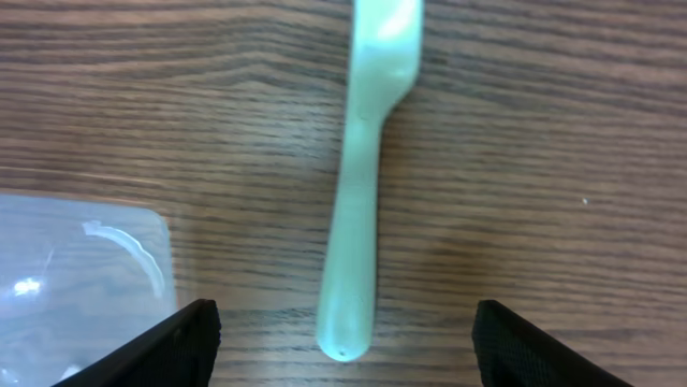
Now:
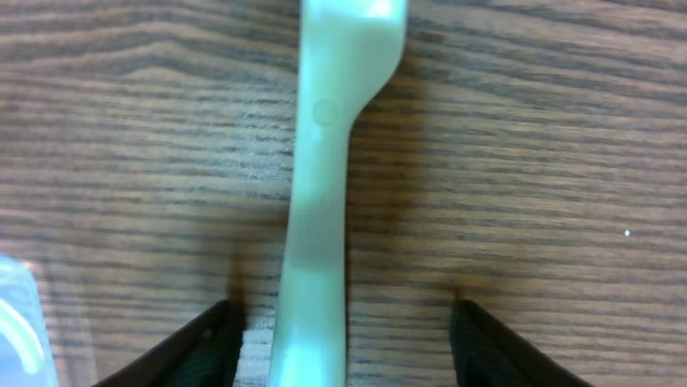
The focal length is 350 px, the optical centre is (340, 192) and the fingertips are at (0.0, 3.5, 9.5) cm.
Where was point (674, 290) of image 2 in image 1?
[623, 246]
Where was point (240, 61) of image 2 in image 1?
[308, 77]
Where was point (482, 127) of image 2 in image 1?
[475, 122]
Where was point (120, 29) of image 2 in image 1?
[230, 56]
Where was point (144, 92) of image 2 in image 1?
[242, 98]
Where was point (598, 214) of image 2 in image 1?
[562, 186]
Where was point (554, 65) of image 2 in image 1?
[525, 79]
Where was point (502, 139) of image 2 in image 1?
[490, 131]
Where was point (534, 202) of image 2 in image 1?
[514, 177]
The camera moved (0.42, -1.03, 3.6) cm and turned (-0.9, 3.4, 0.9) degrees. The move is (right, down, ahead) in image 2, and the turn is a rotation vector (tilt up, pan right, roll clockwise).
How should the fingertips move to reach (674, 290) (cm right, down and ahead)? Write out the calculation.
Same point in image 1: (623, 246)
Lens distortion: small
With the camera's turn undone = (623, 246) rotated by (0.9, -3.4, -0.9) degrees = (590, 234)
Parallax in x = 590 - 674 = -84 px
Pixels from centre = 590 - 340 = 250 px
Depth = (focal length · move right - pixels from centre · move ahead) / parallax = (350 · 0.42 - 250 · 3.6) / (-84) = (147 - 900) / (-84) = -753 / (-84) = 9.0 cm
Right of the camera ≈ 8.7 cm
Down from the camera ≈ 2.6 cm
From the fingertips = (right, down, depth) - fingertips = (8.7, 2.6, 9.0) - (0.0, 3.5, 9.5) = (8.7, -0.9, -0.5) cm
Between the fingers? no
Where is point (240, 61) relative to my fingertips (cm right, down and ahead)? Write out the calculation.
Same point in image 1: (308, 77)
Lens distortion: small
With the camera's turn undone = (308, 77) rotated by (0.9, -3.4, -0.9) degrees = (285, 71)
Parallax in x = 285 - 240 = 45 px
Pixels from centre = 285 - 340 = -55 px
Depth = (focal length · move right - pixels from centre · move ahead) / parallax = (350 · 0.42 - (-55) · 3.6) / 45 = (147 - (-198)) / 45 = 345 / 45 = 7.7 cm
Right of the camera = (x - centre x) · depth / focal length = (240 - 340) · 7.7 / 350 = -2.2 cm
Down from the camera = (y - centre y) · depth / focal length = (61 - 192) · 7.7 / 350 = -2.9 cm
From the fingertips = (right, down, depth) - fingertips = (-2.2, -2.9, 7.7) - (0.0, 3.5, 9.5) = (-2.2, -6.4, -1.8) cm
Between the fingers? no
